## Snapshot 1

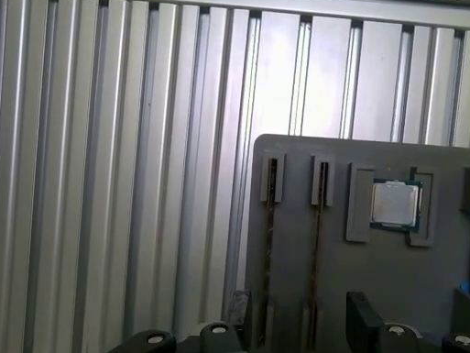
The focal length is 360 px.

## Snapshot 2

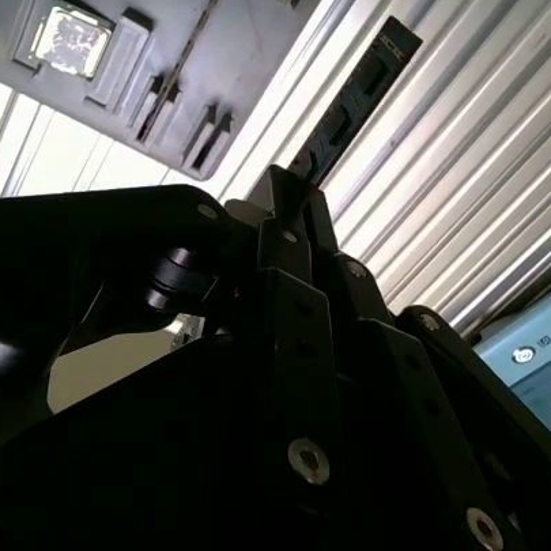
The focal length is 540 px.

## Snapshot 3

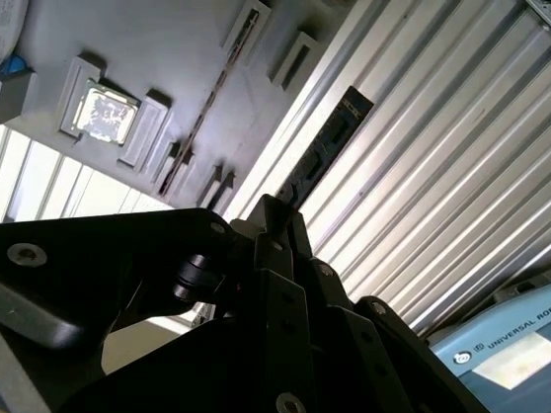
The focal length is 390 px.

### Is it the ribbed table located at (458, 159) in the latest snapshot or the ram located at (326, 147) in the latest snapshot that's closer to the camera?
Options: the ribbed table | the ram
the ram

